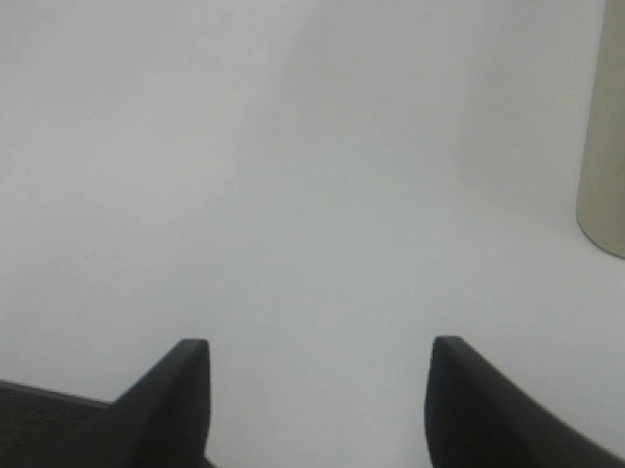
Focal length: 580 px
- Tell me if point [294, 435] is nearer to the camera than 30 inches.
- yes
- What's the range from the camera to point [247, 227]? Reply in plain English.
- It's roughly 15.5 inches from the lens.
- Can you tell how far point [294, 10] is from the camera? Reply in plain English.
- It's about 20.3 inches away.
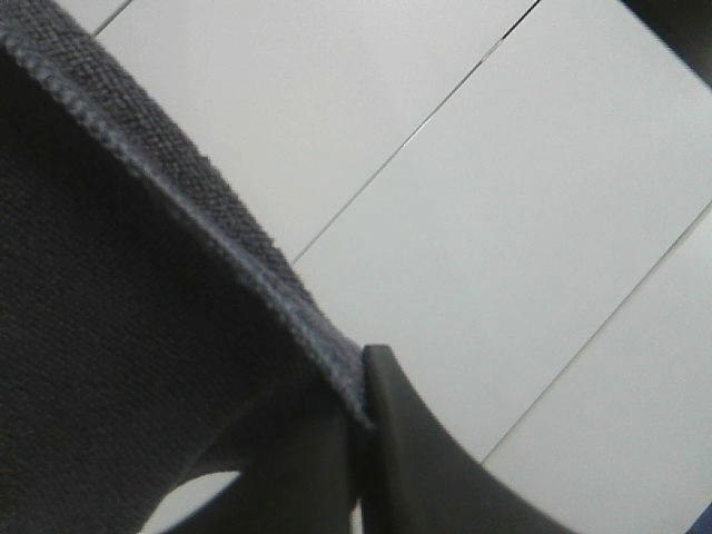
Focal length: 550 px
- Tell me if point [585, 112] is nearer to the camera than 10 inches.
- no
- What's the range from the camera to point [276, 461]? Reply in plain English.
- It's roughly 3.0 inches from the lens.
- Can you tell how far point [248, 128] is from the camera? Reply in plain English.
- It's about 20.8 inches away.
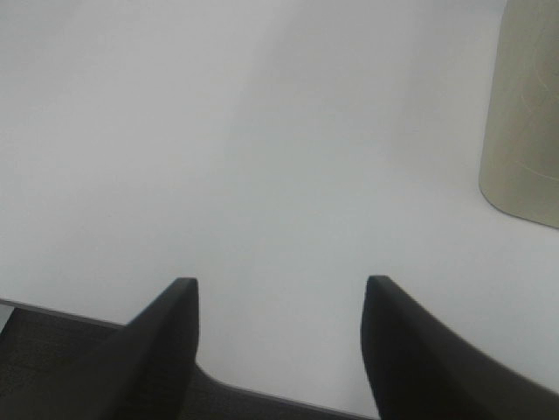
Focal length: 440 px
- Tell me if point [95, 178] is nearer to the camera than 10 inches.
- no
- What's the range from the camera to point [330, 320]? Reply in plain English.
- It's roughly 13.2 inches from the lens.
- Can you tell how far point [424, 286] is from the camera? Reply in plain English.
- It's about 13.7 inches away.
